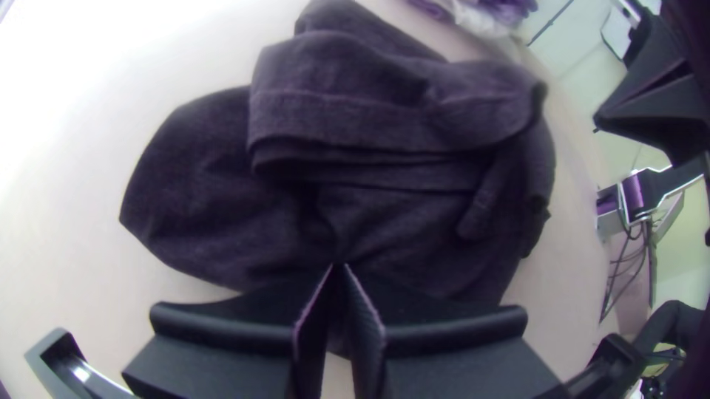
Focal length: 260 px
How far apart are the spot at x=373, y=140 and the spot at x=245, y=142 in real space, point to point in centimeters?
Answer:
My estimate is 5.9 centimetres.
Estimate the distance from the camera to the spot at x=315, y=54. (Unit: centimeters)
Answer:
11.4 centimetres, roughly.
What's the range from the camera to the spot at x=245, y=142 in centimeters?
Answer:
Looks like 10.7 centimetres.
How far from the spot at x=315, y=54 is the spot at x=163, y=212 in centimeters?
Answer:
About 10.7 centimetres apart.
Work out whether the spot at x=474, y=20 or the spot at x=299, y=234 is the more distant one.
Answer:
That's the spot at x=474, y=20.
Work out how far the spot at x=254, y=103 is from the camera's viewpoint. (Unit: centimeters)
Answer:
Depth: 10.4 centimetres.
